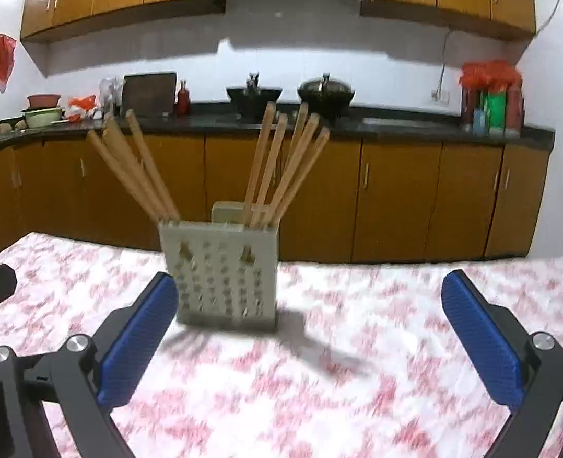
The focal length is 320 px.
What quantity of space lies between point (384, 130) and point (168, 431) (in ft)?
4.86

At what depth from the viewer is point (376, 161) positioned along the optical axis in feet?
4.85

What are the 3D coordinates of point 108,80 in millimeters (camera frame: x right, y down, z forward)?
(-1249, -989, 1852)

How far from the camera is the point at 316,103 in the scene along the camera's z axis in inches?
63.50

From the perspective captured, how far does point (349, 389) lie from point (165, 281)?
0.862 feet

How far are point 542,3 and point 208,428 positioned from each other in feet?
7.88

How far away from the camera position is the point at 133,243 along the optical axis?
69.76 inches

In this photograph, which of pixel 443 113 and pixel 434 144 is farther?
pixel 443 113

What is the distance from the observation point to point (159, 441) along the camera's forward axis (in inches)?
9.08

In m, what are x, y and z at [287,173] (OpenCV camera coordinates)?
(0.005, -0.048, 0.279)

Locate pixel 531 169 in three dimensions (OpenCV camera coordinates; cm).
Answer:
(142.5, -29.3, 140.3)

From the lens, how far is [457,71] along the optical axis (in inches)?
68.55

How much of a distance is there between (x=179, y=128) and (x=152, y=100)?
0.68 metres

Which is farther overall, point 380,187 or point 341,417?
point 380,187

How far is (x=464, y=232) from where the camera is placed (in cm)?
158.4

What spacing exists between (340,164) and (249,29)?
3.688ft

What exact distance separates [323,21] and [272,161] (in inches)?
75.98

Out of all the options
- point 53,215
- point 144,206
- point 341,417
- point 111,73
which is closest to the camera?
point 341,417

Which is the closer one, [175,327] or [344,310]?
[175,327]

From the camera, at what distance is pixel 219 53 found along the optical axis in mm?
1846

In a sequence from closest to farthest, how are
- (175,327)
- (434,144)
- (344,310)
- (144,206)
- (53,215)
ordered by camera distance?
(144,206)
(175,327)
(344,310)
(434,144)
(53,215)

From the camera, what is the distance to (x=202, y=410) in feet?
0.90

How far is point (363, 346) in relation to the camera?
36.2 centimetres
